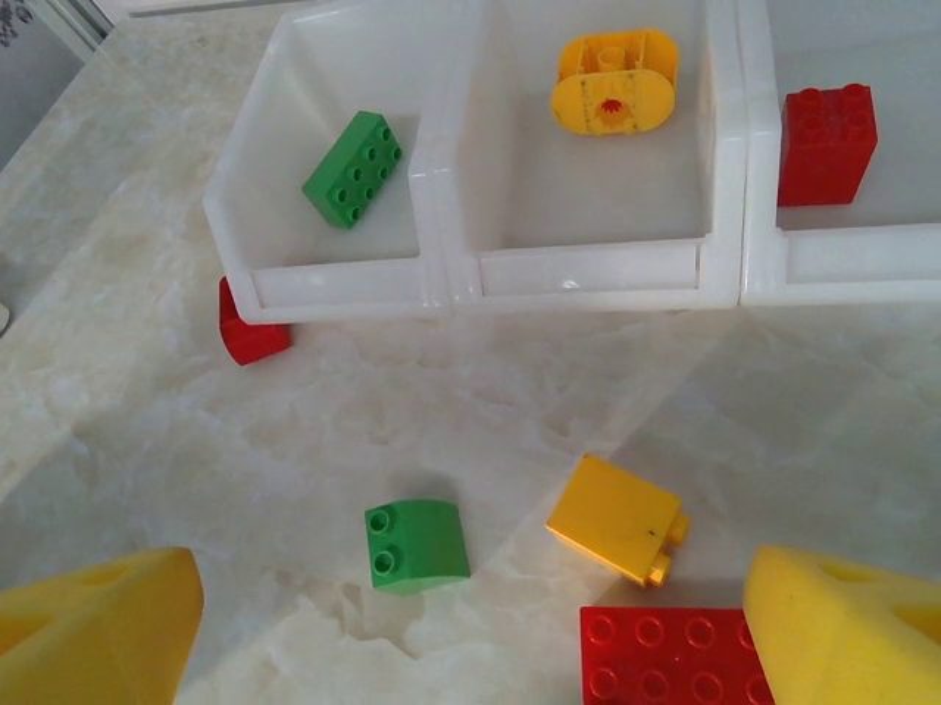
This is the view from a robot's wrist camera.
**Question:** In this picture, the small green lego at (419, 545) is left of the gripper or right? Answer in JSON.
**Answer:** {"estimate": "left"}

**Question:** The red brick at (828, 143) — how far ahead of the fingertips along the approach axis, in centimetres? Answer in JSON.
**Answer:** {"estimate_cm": 17.9}

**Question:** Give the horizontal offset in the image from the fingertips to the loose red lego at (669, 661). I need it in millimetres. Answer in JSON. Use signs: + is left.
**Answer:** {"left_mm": -65}

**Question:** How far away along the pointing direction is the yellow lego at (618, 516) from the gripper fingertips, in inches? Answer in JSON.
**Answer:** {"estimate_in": 3.6}

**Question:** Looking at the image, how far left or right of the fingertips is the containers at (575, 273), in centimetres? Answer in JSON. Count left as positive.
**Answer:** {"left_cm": -4.4}

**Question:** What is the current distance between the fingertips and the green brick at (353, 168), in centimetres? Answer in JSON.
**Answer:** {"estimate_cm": 28.6}

